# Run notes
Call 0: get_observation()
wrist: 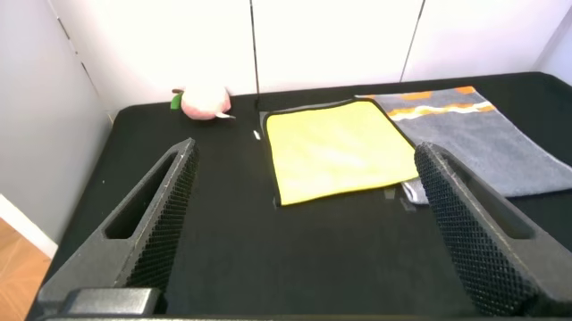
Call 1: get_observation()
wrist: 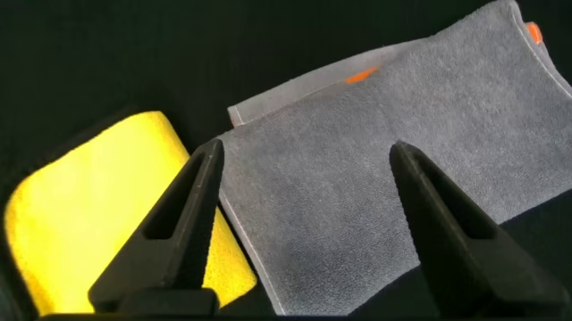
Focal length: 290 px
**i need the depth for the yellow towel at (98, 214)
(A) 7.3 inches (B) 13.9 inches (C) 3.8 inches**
(A)

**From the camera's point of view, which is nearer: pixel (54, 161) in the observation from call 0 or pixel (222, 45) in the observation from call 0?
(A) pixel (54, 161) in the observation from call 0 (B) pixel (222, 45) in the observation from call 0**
(A)

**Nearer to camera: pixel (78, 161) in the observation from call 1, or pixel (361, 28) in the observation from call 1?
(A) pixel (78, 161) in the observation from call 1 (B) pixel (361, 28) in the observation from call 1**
(A)

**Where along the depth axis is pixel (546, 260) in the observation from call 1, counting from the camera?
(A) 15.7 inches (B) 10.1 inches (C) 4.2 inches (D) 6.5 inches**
(B)

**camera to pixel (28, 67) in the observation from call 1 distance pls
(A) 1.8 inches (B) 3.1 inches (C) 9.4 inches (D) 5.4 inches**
(C)

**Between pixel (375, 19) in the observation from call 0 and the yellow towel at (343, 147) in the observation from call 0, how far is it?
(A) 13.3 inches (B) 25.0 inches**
(A)

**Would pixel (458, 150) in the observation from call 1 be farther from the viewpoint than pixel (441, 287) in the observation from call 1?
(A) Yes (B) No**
(A)

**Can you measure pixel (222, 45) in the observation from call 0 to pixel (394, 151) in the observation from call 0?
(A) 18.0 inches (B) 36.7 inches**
(A)

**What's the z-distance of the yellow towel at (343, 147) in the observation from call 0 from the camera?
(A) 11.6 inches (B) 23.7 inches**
(B)

